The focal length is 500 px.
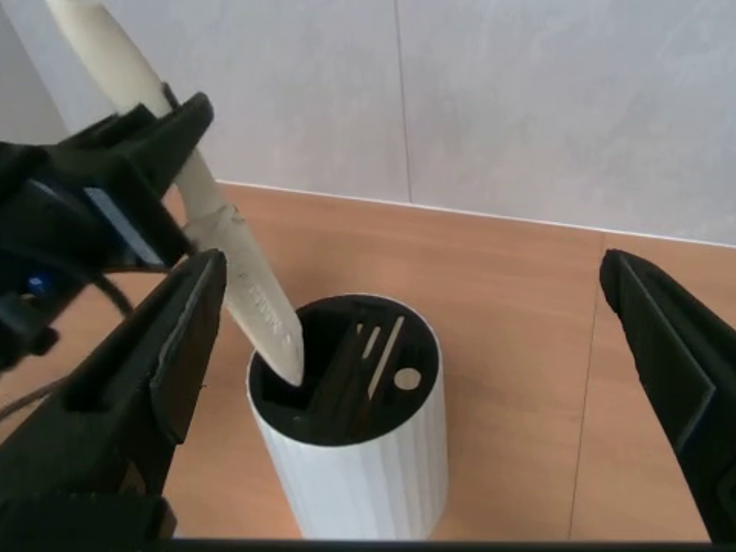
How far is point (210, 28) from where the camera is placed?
80.1 centimetres

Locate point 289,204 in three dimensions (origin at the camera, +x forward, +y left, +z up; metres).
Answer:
(0.952, 0.150, 0.136)

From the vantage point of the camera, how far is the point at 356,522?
1.237ft

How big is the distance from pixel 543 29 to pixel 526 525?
1.910 ft

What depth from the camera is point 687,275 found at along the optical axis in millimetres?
668

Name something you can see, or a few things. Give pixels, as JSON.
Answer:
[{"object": "knife", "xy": [253, 290]}]

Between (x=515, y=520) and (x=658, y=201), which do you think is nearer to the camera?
(x=515, y=520)

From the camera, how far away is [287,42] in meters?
0.769

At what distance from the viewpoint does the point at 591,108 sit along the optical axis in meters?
0.674

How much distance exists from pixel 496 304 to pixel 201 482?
1.381 ft

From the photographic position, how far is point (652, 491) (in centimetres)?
46.3

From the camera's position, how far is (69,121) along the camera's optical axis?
1.064m

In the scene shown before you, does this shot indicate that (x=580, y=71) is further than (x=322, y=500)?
Yes

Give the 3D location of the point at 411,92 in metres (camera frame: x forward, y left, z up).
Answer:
(0.752, -0.066, 0.278)

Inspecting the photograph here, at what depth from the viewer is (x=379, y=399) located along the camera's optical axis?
1.145 ft

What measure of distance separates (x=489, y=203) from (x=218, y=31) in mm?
520

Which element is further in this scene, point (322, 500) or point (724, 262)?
point (724, 262)

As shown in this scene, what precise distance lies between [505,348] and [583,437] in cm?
14.1
